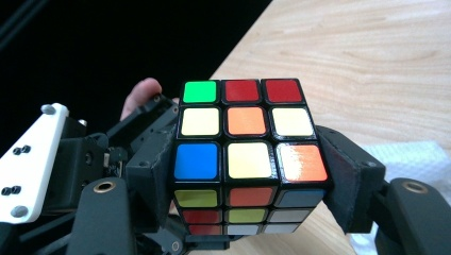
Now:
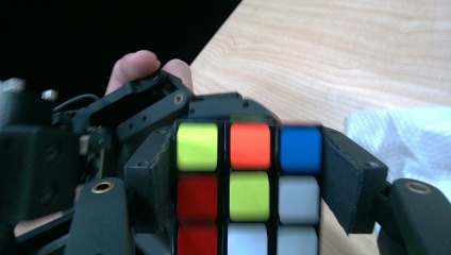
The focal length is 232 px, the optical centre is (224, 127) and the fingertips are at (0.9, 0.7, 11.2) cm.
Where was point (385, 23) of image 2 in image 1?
[346, 76]
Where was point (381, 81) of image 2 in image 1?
[349, 123]
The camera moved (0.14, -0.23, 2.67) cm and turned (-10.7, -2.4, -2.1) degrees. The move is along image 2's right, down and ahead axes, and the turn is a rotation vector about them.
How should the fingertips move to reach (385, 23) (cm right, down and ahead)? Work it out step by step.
Same point in image 1: (346, 76)
Lens distortion: small, but there's too little parallax to triangulate reliably
Estimated depth ~ 23.0 cm
Right of the camera ~ 16.1 cm
Down from the camera ~ -10.4 cm
From the fingertips = (right, down, depth) - fingertips = (16.1, -10.4, 23.0) - (0.9, 0.7, 11.2) = (15.2, -11.1, 11.8) cm
Would closing now pinch that exact spot? no
